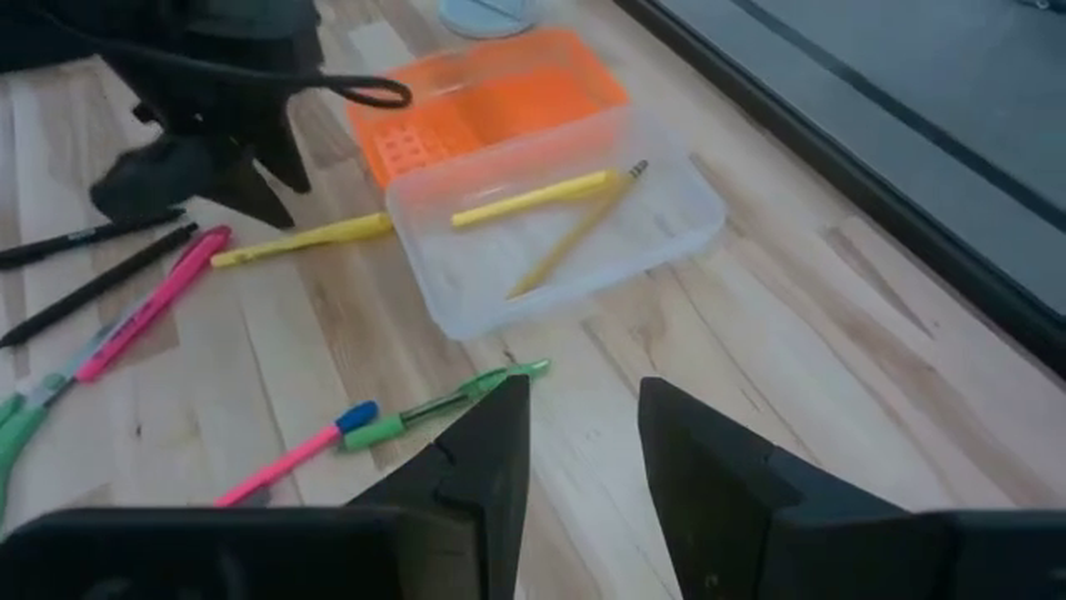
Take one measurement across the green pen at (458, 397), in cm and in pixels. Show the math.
Actual span ~ 13.6 cm
Endpoints: (340, 447), (546, 360)
Span in the image = sqrt((546 - 340)**2 + (447 - 360)**2) = 224 px
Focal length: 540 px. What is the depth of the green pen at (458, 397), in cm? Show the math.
Depth = focal length * actual span / span in the image = 540 * 13.6 / 224 = 32.8 cm
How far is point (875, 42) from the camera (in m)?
1.76
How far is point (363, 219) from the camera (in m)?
0.41
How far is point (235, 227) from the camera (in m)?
0.42
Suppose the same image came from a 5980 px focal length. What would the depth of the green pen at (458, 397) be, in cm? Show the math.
Depth = focal length * actual span / span in the image = 5980 * 13.6 / 224 = 363.1 cm
